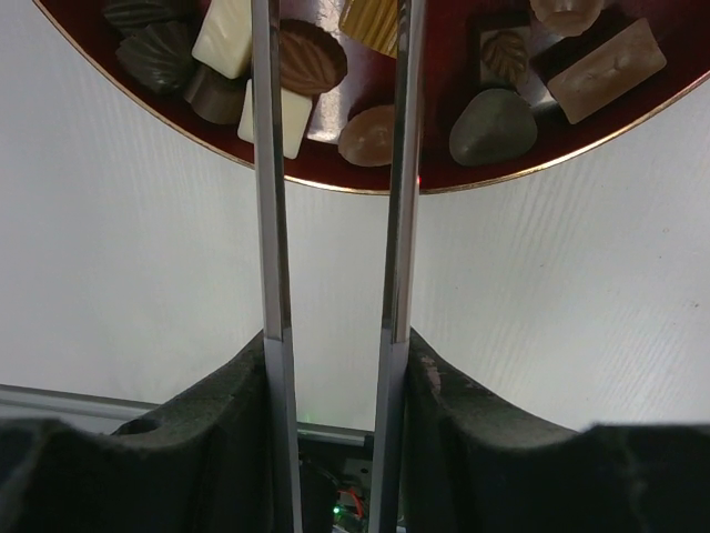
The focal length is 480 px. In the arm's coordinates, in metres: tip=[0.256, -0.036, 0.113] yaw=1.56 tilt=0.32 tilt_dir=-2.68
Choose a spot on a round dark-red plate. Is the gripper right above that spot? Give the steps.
Round dark-red plate: at (705, 28)
Going straight down, the gripper lands at: (371, 187)
Offset right in the picture ≈ 0.116 m
Offset up in the picture ≈ 0.075 m
Picture right, in the arm's axes = (cos(yaw), sin(yaw)) = (cos(1.56), sin(1.56)) = (0.011, 1.000)
Picture up, in the arm's axes = (-sin(yaw), cos(yaw)) = (-1.000, 0.011)
Move = offset right * picture right + offset up * picture up = 0.116 * (0.011, 1.000) + 0.075 * (-1.000, 0.011) = (-0.074, 0.117) m
Target = tip + move = (0.256, -0.036) + (-0.074, 0.117) = (0.182, 0.081) m
Distance to move = sqrt((-0.074)^2 + 0.117^2) = 0.138 m
Lined up (within 0.02 m)? 0.138 >= 0.02, so no
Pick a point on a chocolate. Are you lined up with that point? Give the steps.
Chocolate: at (365, 143)
Going straight down, the gripper lands at: (371, 187)
Offset right in the picture ≈ -0.001 m
Offset up in the picture ≈ 0.030 m
Picture right, in the arm's axes = (cos(yaw), sin(yaw)) = (cos(1.56), sin(1.56)) = (0.011, 1.000)
Picture up, in the arm's axes = (-sin(yaw), cos(yaw)) = (-1.000, 0.011)
Move = offset right * picture right + offset up * picture up = -0.001 * (0.011, 1.000) + 0.030 * (-1.000, 0.011) = (-0.030, -0.001) m
Target = tip + move = (0.256, -0.036) + (-0.030, -0.001) = (0.226, -0.037) m
Distance to move = sqrt((-0.030)^2 + (-0.001)^2) = 0.030 m
Lined up (within 0.02 m)? 0.030 >= 0.02, so no
